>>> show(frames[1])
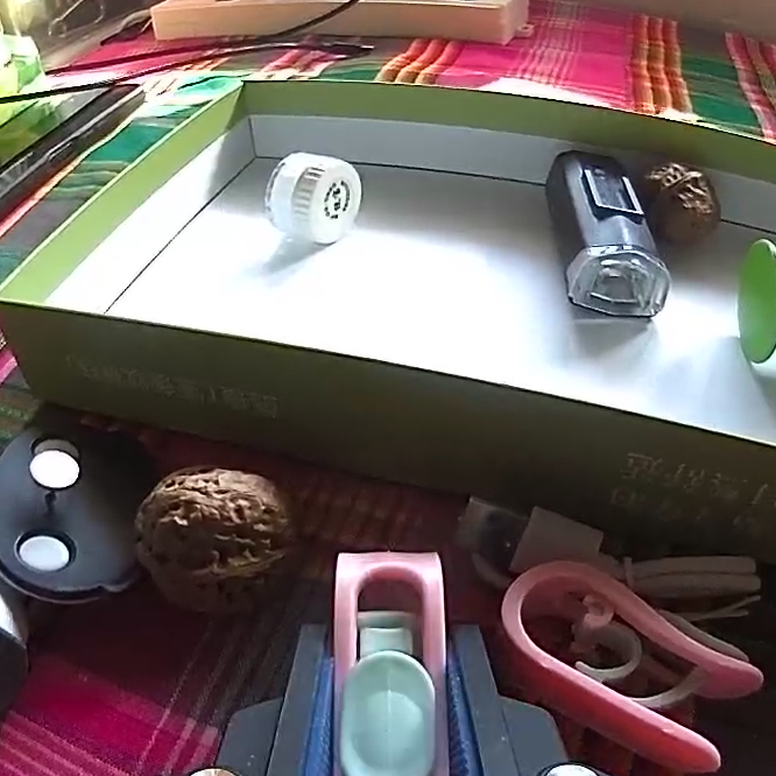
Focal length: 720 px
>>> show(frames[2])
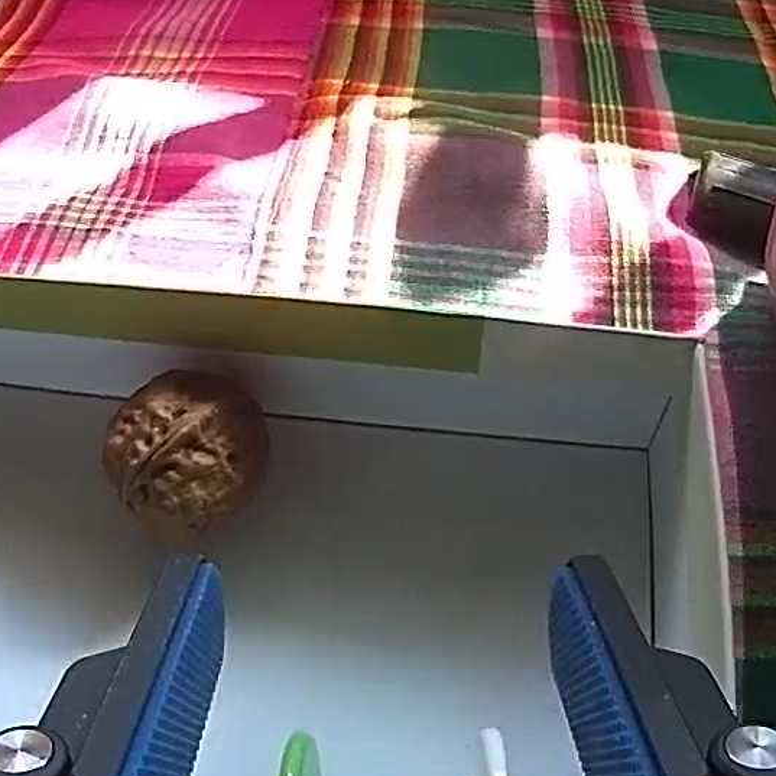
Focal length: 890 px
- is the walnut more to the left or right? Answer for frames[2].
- Left.
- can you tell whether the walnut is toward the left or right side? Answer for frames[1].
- Left.
